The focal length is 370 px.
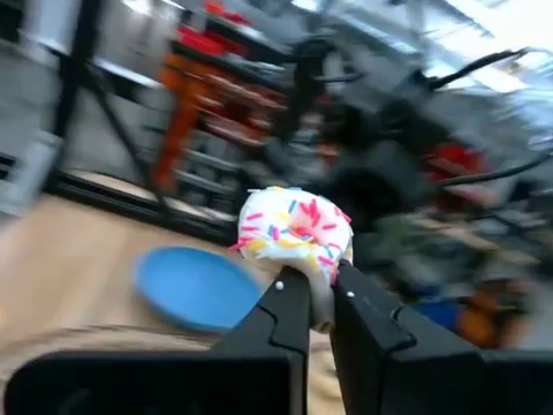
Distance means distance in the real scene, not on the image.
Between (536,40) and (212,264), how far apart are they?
372.9cm

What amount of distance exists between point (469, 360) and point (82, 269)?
560 millimetres

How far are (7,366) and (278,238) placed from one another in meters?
0.351

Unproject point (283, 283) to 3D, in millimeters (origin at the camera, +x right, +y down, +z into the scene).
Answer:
(2, 18, 87)

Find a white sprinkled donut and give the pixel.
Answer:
(293, 234)

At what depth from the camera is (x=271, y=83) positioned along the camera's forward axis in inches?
86.96

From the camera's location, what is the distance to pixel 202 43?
2365 mm

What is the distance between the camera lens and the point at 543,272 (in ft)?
12.567

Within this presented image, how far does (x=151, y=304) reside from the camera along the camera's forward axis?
491mm

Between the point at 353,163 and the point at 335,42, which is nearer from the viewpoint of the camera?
the point at 353,163

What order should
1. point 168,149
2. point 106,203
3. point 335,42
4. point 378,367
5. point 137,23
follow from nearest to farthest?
1. point 378,367
2. point 335,42
3. point 106,203
4. point 168,149
5. point 137,23

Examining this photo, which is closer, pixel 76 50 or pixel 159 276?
pixel 159 276

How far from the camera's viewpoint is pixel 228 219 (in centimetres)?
78.7

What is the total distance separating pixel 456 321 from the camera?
2.850 meters

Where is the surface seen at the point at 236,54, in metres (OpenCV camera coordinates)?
(-0.251, -0.967, 2.396)

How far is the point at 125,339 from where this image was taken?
0.409 meters

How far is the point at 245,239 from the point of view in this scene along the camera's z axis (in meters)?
0.108

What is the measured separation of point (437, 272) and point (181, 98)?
2.948 m
